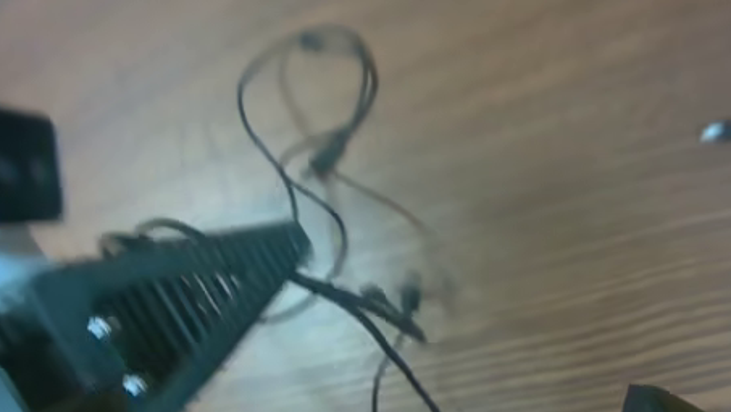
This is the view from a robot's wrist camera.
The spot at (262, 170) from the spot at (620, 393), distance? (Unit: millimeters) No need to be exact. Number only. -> 333
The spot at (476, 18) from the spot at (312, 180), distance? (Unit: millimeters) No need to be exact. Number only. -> 187
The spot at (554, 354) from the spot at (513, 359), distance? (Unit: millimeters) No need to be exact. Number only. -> 27
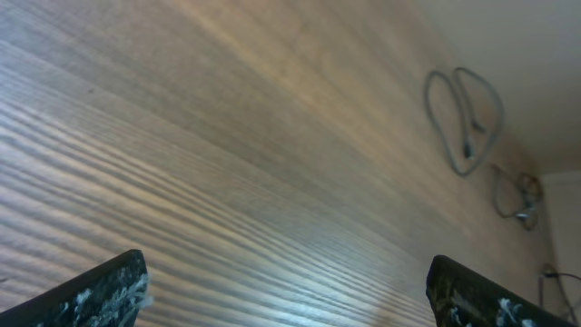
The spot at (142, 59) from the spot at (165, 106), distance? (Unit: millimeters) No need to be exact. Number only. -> 34
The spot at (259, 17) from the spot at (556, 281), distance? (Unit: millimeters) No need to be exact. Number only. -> 942
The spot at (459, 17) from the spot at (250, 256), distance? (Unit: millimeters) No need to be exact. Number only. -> 612
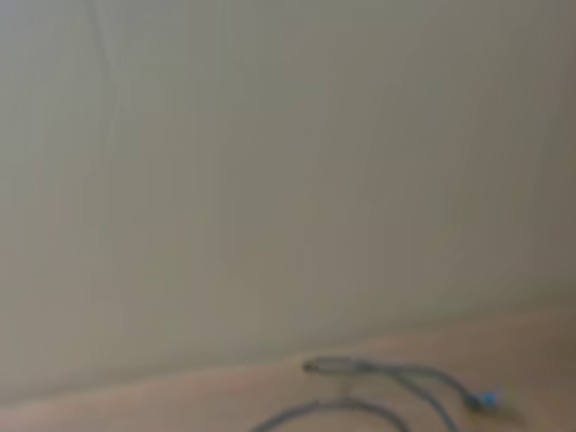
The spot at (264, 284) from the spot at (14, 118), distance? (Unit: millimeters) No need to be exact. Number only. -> 274
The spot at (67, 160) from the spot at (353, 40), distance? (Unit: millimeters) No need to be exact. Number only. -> 278
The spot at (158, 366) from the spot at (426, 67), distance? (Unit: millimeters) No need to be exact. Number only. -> 385
